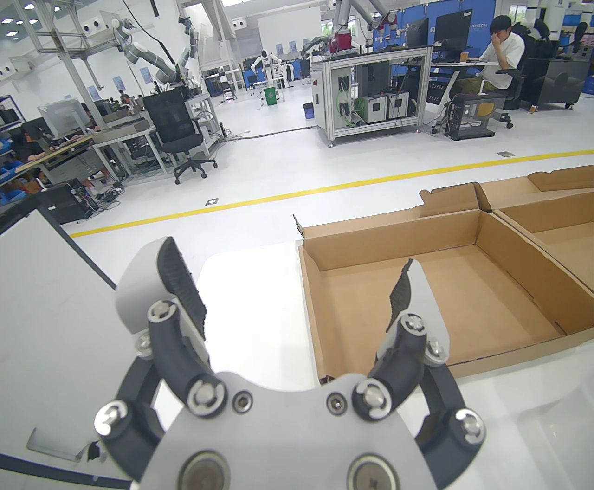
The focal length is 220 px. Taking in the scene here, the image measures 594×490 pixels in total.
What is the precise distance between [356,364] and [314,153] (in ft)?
9.386

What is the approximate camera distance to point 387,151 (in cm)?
248.5

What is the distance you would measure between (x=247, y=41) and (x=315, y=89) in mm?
4156

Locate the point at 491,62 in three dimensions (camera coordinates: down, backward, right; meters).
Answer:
(-1.951, -2.077, 2.128)

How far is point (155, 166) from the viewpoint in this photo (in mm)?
3571

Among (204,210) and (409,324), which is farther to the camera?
(204,210)

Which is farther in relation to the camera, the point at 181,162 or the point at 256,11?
the point at 256,11

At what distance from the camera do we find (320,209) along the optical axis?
6.069ft

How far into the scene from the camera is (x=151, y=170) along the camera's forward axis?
3498 millimetres

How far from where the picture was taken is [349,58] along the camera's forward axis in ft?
7.833

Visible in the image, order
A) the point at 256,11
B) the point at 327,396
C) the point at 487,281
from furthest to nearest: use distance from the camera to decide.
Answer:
the point at 256,11 > the point at 487,281 > the point at 327,396

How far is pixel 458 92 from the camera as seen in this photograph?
2531mm

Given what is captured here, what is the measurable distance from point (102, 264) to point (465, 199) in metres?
2.387

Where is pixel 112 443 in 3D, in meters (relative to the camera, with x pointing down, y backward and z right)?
(0.053, -0.055, -0.048)

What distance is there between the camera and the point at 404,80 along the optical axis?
111.28 inches

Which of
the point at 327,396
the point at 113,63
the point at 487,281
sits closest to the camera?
the point at 327,396

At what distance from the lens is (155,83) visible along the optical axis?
315.4 cm

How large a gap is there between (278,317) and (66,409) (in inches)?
16.29

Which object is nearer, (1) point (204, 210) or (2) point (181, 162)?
(1) point (204, 210)

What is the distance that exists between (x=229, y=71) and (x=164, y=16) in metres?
2.353

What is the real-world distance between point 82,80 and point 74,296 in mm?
5068

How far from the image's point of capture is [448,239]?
0.386 metres

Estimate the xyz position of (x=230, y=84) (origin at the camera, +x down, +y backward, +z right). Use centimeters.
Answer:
(-439.3, -578.4, -157.1)
